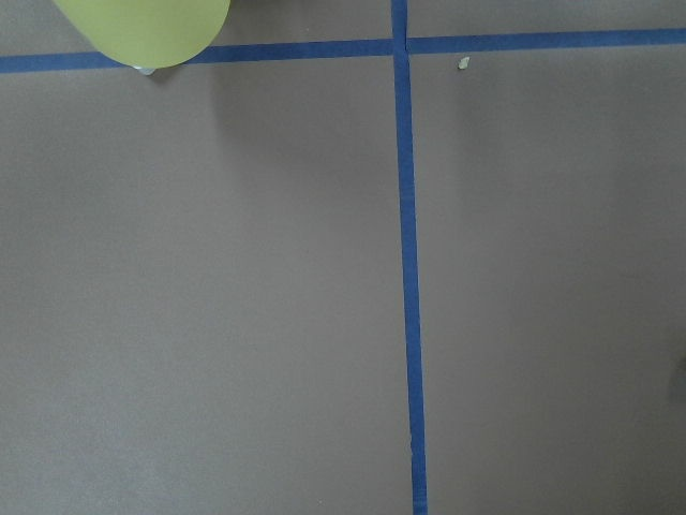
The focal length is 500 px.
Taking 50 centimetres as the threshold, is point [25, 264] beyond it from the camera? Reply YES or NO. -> NO
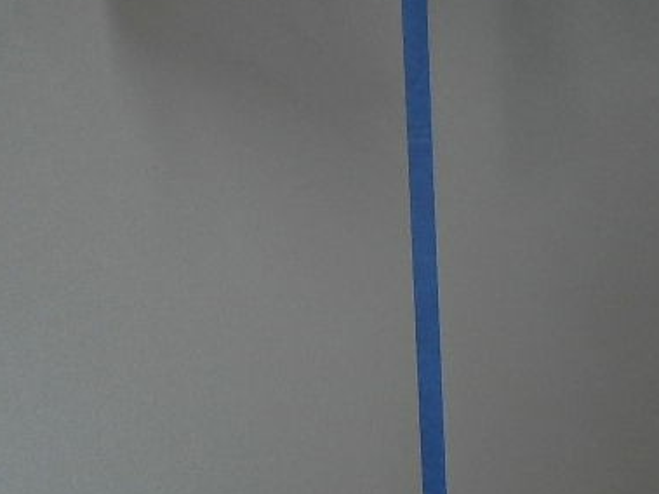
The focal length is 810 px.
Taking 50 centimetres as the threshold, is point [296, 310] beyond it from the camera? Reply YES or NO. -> NO
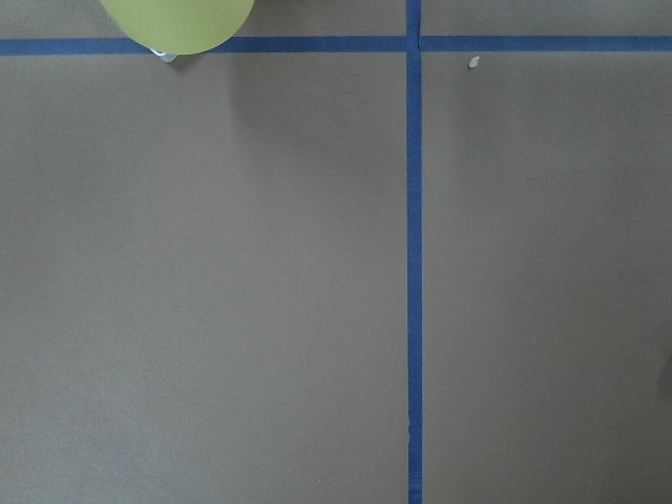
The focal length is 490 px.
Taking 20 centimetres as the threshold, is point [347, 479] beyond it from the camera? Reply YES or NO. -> YES
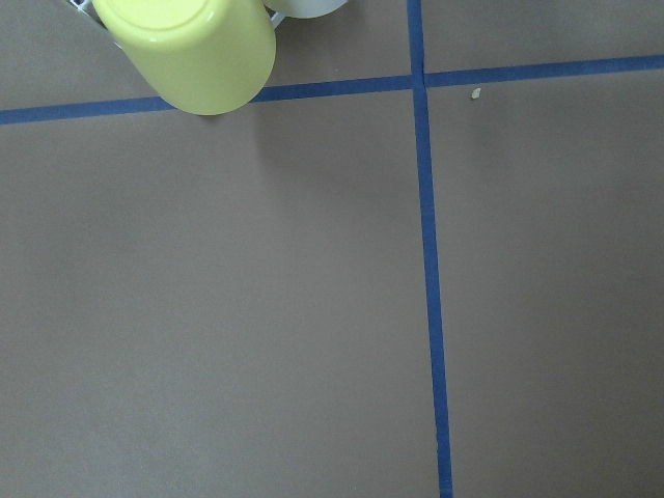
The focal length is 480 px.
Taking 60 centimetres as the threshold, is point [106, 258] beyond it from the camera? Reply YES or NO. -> NO
